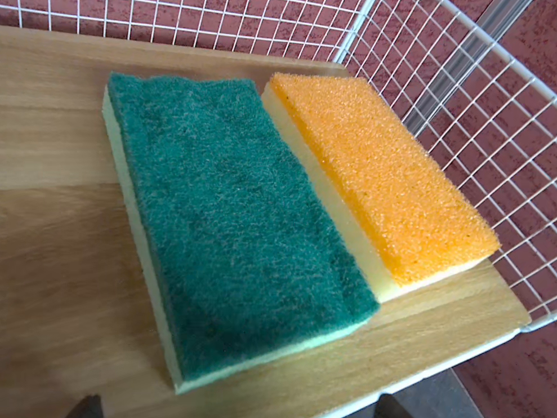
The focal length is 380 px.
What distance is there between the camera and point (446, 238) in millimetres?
173

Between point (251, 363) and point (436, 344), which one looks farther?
point (436, 344)

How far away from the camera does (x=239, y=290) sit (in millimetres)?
114

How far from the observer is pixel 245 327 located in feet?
0.36

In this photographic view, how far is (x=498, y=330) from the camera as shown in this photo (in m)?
0.18

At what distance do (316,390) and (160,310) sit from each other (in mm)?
58

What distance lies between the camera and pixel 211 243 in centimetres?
12.0

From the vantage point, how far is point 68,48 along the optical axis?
17.6 cm

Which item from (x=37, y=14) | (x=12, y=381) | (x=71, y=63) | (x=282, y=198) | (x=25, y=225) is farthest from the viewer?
(x=37, y=14)

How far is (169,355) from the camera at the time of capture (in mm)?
108

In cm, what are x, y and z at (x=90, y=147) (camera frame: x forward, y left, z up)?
(14.6, 7.7, 2.3)

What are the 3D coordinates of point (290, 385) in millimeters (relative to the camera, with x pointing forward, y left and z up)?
(125, -3, -53)

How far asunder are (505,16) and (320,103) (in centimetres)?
55.7

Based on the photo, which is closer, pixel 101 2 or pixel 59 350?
pixel 59 350

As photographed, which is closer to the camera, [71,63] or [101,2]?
[71,63]

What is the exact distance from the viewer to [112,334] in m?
0.11

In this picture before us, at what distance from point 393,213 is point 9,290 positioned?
0.14 metres

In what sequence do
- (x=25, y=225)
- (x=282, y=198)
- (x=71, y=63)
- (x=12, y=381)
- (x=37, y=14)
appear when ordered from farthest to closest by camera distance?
(x=37, y=14) → (x=71, y=63) → (x=282, y=198) → (x=25, y=225) → (x=12, y=381)

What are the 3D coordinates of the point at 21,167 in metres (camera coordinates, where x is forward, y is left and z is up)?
(0.128, 0.093, 0.014)

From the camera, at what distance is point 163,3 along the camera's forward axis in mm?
333

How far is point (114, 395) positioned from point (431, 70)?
696 mm

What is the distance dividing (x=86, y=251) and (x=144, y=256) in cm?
2.0

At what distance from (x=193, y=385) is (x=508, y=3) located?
688mm
